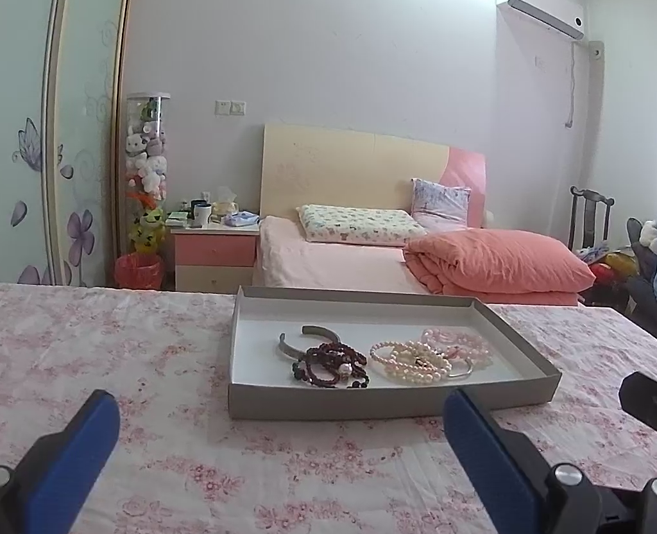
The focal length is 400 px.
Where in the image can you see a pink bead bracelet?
(450, 340)

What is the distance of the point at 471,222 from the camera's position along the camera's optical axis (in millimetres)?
2520

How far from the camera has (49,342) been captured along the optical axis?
33.8 cm

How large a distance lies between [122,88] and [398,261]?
1.835m

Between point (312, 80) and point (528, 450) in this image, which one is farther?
point (312, 80)

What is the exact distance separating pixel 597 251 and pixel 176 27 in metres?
2.980

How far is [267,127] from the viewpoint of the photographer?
2151 millimetres

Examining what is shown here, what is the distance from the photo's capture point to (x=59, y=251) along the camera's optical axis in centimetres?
134.3

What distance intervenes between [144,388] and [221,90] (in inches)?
84.91

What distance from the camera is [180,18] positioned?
6.152ft

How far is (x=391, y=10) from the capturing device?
212.1 centimetres

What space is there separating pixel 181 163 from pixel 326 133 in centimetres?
87.6

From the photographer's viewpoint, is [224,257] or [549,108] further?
[549,108]

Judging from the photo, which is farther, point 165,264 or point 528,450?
point 165,264

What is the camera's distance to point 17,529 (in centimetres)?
4.3

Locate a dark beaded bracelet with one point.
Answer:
(331, 365)

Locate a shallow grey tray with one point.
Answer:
(387, 402)

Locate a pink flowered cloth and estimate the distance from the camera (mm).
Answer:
[169, 367], 342 mm

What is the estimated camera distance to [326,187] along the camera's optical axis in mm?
2308

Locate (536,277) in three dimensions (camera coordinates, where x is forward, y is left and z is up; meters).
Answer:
(1.329, -0.782, -0.031)

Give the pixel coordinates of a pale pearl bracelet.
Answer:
(410, 362)

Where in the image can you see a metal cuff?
(307, 338)

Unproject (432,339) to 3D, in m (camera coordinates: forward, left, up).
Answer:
(0.461, -0.127, -0.086)
